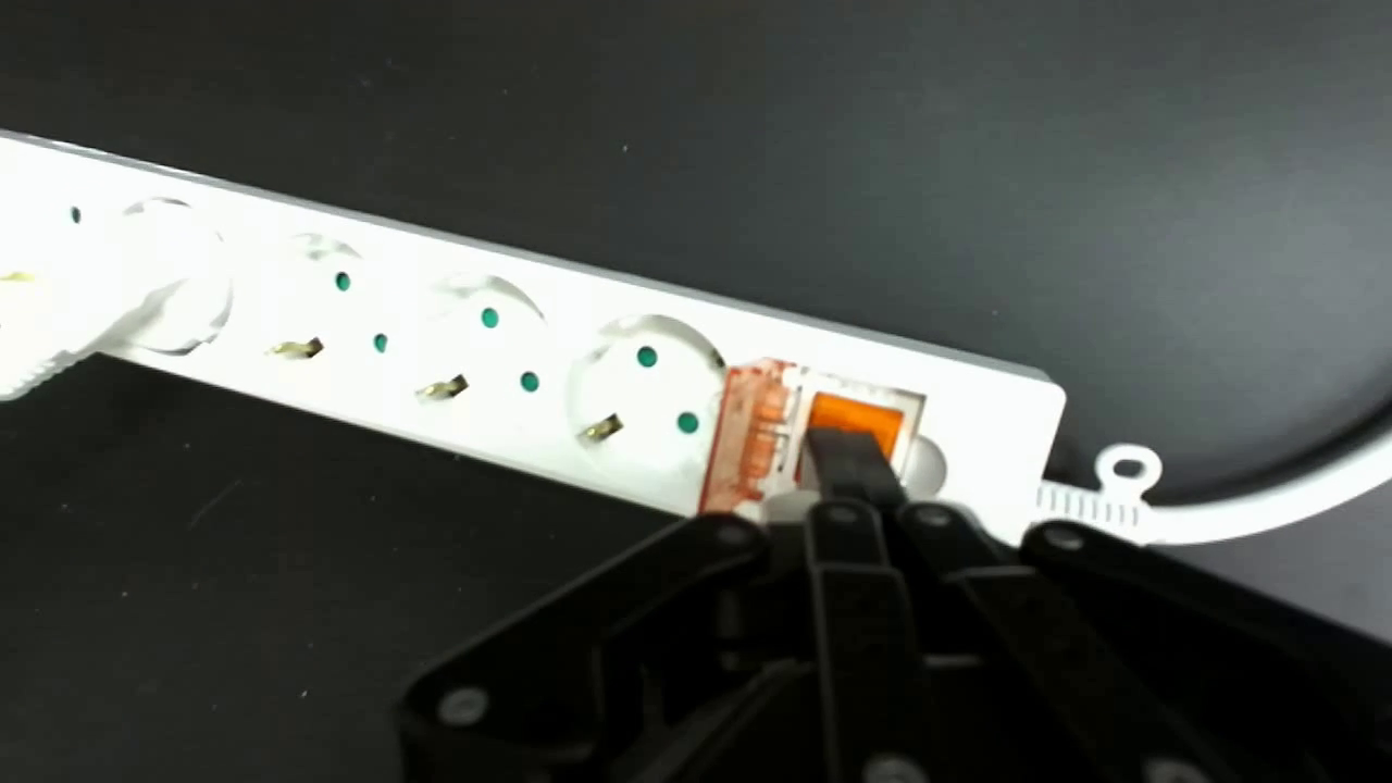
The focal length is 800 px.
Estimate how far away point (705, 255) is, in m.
0.213
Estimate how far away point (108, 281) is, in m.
0.196
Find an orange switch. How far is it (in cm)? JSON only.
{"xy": [872, 417], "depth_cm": 17.4}
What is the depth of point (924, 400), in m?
0.171
